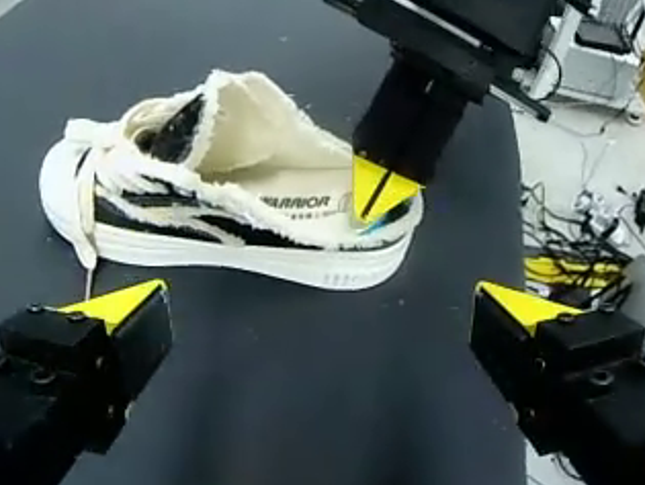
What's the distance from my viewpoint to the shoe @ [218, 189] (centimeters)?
19.5cm
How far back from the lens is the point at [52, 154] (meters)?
0.255m
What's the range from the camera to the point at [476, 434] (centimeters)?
23.4cm
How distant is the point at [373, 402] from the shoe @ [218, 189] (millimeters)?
151mm
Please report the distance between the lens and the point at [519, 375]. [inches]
3.3in
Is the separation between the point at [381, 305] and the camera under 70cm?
yes
